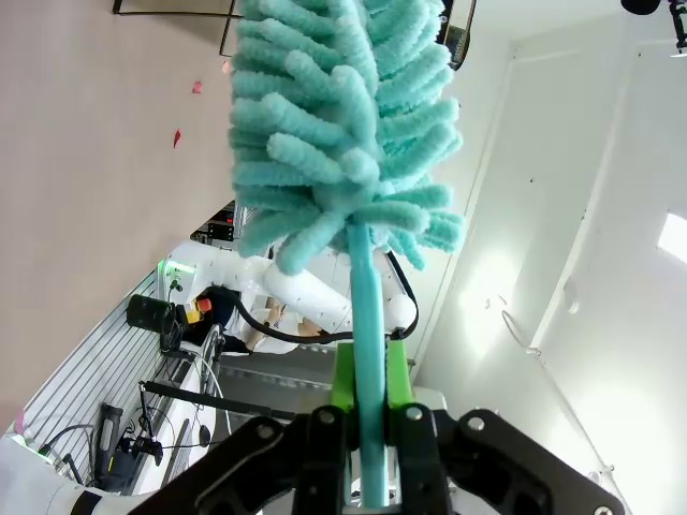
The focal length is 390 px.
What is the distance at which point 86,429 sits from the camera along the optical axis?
61.8 cm

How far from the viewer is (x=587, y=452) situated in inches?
61.69

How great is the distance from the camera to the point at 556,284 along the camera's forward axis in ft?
7.303

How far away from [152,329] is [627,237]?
211.1 centimetres

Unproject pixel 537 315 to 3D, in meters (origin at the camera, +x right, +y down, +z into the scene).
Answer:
(1.276, 0.345, 2.360)

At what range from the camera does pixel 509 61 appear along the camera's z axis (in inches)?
127.37

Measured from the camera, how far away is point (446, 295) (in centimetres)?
416.9

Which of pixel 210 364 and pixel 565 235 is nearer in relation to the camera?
pixel 210 364

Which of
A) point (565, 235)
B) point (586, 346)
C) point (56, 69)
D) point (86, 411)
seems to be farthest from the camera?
point (565, 235)

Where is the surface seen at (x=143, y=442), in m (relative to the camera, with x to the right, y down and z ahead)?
(-0.502, 0.443, 0.804)

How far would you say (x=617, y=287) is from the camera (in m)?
1.677

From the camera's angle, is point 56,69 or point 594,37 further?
point 594,37

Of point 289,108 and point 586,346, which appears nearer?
point 289,108

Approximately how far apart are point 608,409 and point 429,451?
6.755ft

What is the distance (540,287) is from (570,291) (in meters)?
0.325

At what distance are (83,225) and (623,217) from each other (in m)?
2.233

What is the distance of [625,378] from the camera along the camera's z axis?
1.484 m

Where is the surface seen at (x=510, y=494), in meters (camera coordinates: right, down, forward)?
(0.043, 0.060, 0.083)

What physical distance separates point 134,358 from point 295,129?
3.189 feet

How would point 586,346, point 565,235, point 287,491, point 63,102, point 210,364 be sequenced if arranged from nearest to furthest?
point 287,491 → point 63,102 → point 210,364 → point 586,346 → point 565,235

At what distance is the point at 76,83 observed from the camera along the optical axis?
27.9 cm

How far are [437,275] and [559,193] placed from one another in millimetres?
1962

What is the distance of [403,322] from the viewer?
3.497ft
